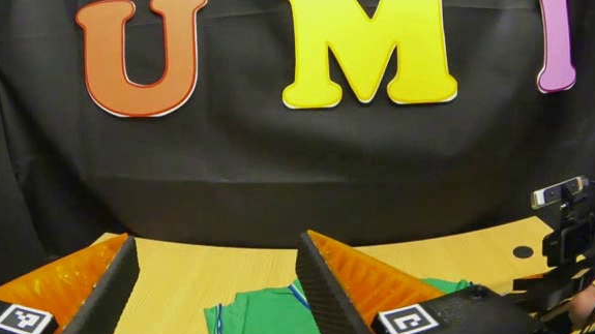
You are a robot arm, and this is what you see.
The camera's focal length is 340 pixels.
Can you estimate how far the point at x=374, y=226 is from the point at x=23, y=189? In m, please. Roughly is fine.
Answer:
My estimate is 0.81 m.
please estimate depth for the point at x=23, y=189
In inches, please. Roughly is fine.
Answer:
Somewhere near 24 in.
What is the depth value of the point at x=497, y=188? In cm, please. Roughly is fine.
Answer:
It's roughly 66 cm from the lens.
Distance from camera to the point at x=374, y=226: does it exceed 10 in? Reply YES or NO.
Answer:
YES.
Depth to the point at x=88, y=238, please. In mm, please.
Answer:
711 mm from the camera.
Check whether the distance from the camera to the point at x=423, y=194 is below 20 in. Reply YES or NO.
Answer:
NO.
